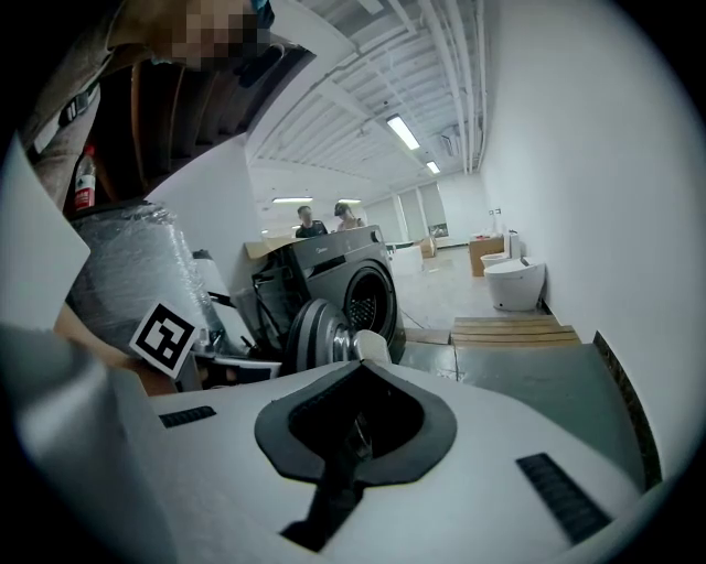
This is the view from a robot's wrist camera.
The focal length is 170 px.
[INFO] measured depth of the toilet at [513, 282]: 131.2 centimeters.
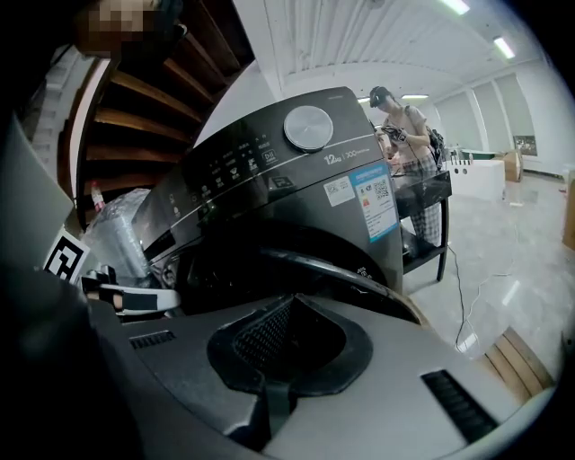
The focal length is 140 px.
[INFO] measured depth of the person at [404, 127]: 72.2 centimeters.
